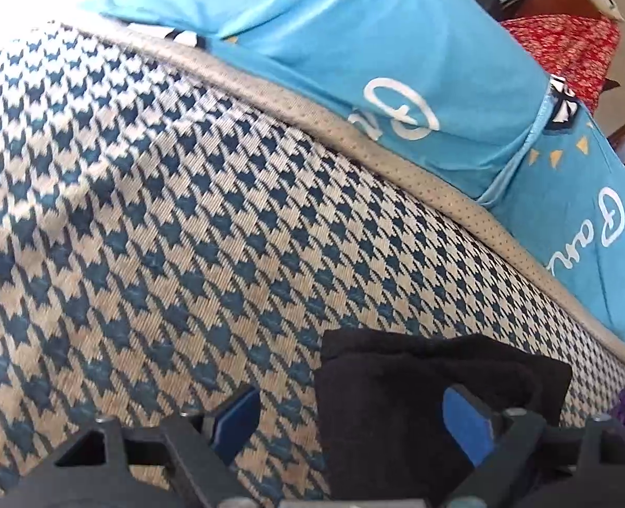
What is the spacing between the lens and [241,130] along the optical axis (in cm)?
28.4

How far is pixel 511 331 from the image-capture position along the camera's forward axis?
30.4 centimetres

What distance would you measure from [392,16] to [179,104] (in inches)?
7.52

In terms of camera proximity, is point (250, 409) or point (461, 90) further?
point (461, 90)

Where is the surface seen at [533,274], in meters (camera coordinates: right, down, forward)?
(0.242, 0.017, 0.377)

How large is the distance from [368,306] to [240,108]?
0.619 feet

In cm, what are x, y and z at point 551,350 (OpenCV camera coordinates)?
(23.4, 8.9, 32.0)

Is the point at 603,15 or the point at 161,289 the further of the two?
the point at 603,15

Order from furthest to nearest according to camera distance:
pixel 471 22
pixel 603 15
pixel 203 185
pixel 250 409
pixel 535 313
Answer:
pixel 603 15 → pixel 535 313 → pixel 471 22 → pixel 203 185 → pixel 250 409

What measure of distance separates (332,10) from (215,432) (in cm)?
32.2

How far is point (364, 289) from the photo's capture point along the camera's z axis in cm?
25.1

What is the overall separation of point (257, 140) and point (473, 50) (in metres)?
0.212

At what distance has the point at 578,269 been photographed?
419 mm

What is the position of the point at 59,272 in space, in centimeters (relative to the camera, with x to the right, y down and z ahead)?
(-12.8, 0.5, 16.5)

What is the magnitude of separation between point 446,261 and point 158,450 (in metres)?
0.278

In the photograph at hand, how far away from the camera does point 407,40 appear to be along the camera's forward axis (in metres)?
0.298

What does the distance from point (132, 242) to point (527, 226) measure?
391 mm

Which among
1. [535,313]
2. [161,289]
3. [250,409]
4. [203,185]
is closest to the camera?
[250,409]

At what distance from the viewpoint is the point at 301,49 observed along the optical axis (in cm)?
30.4

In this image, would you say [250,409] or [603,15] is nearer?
[250,409]

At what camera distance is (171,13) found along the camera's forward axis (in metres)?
0.282

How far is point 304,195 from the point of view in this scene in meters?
0.276

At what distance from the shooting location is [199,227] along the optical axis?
0.221 metres
